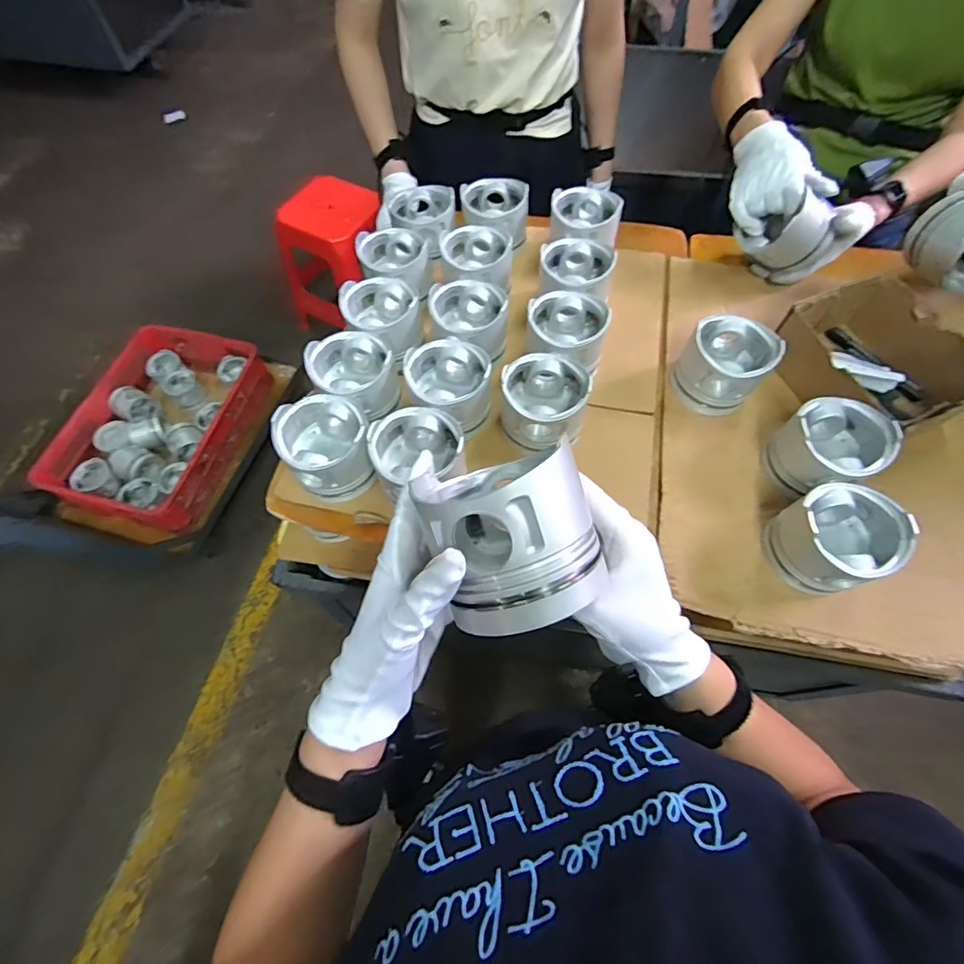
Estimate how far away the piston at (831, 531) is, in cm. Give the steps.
Edge pixels: (762, 537), (918, 537)
Actual size ≈ 16.8 cm
Size in pixels = 918 − 762 = 156 px
Focal length ≈ 490 px
Distance = focal length × actual size / size in pixels = 490 × 16.8 / 156 = 52.8 cm
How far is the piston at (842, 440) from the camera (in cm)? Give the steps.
Edge pixels: (764, 461), (903, 432)
Actual size ≈ 16.5 cm
Size in pixels = √((903 − 764)² + (461 − 432)²) = 142 px
Distance = focal length × actual size / size in pixels = 490 × 16.5 / 142 = 56.9 cm
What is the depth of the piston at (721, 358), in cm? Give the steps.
Edge pixels: (753, 321), (696, 411)
Actual size ≈ 13.8 cm
Size in pixels = √((753 − 696)² + (411 − 321)²) = 107 px
Distance = focal length × actual size / size in pixels = 490 × 13.8 / 107 = 63.2 cm
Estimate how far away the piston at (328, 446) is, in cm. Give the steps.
Edge pixels: (321, 393), (321, 498)
Actual size ≈ 12.5 cm
Size in pixels = 498 − 393 = 105 px
Distance = focal length × actual size / size in pixels = 490 × 12.5 / 105 = 58.3 cm
